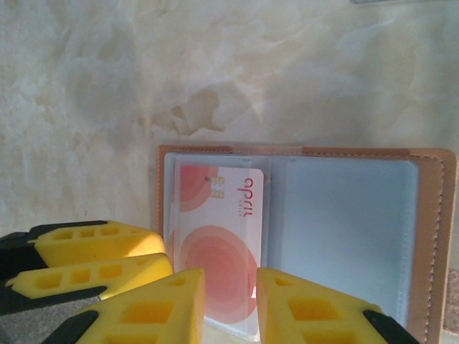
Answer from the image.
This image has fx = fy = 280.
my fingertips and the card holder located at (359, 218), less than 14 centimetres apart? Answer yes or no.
yes
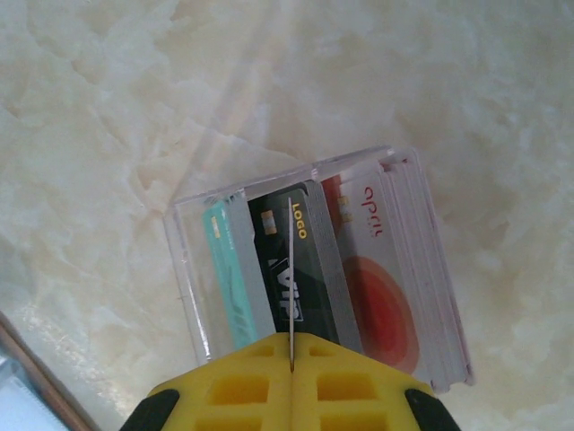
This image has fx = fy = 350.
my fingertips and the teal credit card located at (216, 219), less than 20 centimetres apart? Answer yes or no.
yes
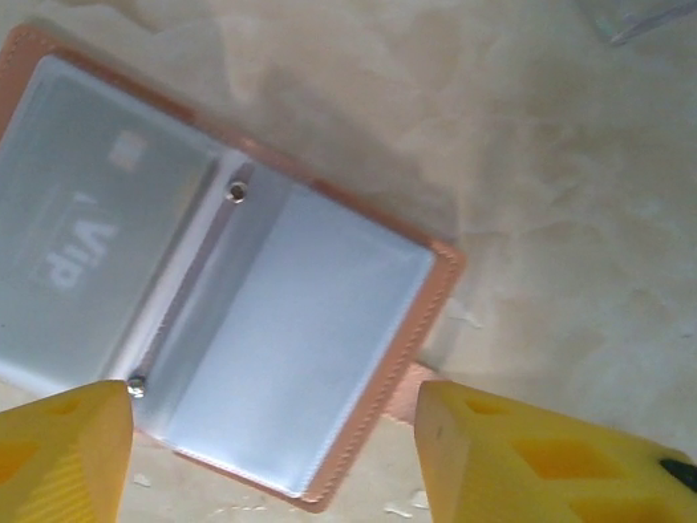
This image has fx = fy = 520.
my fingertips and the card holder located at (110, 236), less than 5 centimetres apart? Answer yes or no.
no
